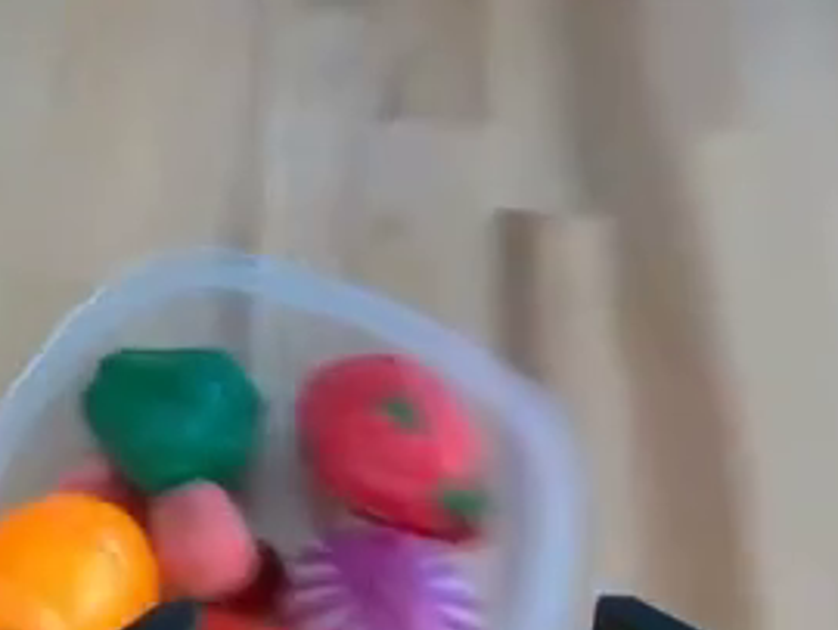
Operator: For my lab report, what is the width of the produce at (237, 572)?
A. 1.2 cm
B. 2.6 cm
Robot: B
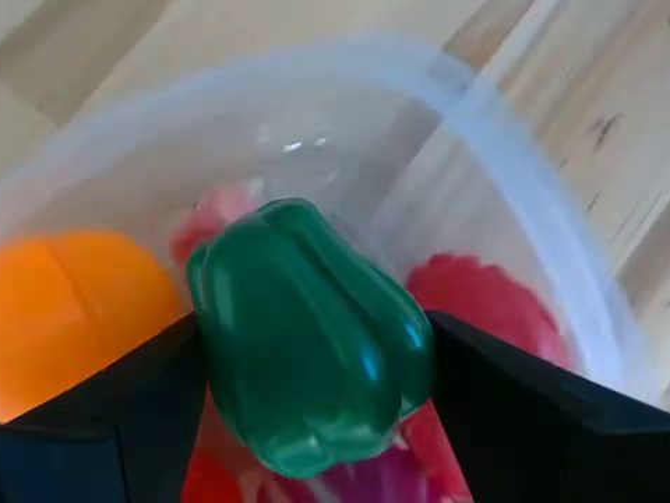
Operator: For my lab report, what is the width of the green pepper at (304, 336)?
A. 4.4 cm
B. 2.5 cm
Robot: A
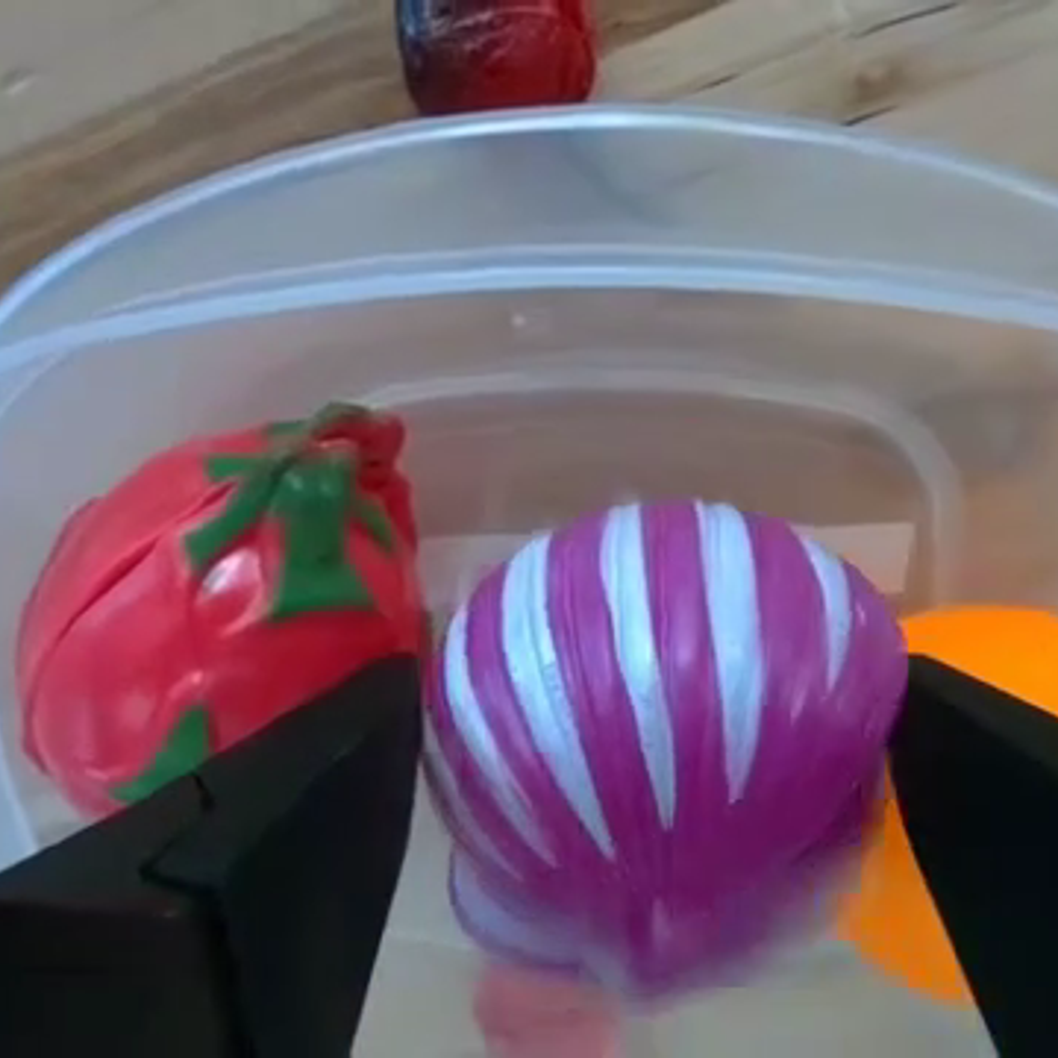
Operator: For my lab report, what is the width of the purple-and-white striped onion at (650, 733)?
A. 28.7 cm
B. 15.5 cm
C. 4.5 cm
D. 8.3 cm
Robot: C
